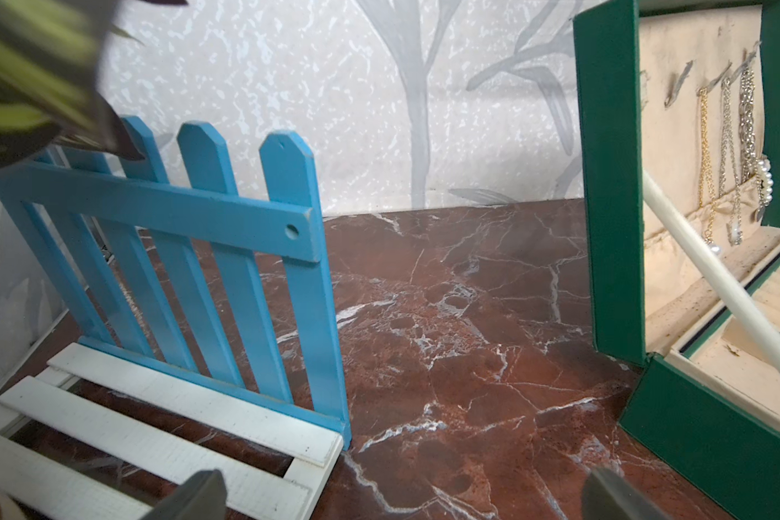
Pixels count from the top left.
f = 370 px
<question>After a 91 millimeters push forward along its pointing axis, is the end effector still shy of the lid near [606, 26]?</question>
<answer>Yep.</answer>
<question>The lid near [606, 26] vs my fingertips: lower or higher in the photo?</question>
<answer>Higher.</answer>
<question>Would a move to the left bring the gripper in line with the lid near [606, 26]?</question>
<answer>Nope.</answer>
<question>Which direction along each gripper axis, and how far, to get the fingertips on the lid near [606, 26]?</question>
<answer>Right 90 millimeters, up 107 millimeters and forward 129 millimeters.</answer>
